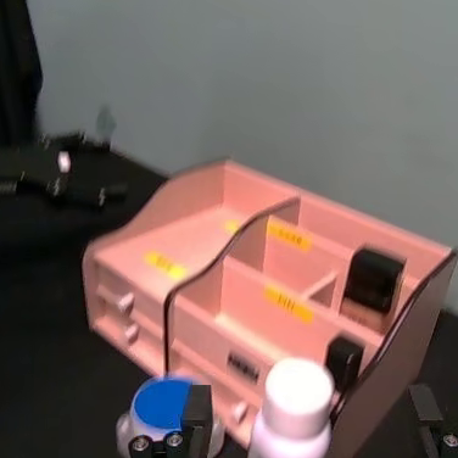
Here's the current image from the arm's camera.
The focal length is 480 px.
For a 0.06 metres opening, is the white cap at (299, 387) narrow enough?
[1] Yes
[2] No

[1] Yes

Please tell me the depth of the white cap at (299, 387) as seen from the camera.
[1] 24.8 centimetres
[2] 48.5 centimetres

[1] 24.8 centimetres

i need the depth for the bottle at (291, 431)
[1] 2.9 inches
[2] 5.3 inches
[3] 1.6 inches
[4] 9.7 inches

[4] 9.7 inches

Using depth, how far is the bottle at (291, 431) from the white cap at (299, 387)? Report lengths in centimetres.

2.2 centimetres

